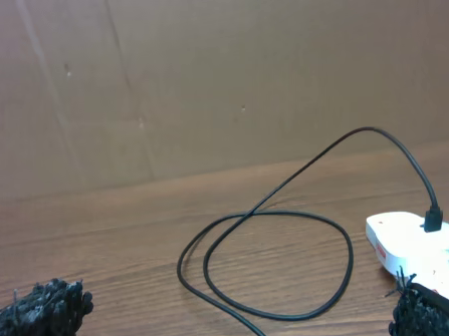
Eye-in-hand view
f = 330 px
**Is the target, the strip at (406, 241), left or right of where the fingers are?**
Right.

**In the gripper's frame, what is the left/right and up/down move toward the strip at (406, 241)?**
Right 15.2 centimetres, down 10.7 centimetres.

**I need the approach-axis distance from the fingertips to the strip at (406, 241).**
Approx. 18.1 centimetres.

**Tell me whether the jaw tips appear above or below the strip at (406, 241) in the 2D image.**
Below.

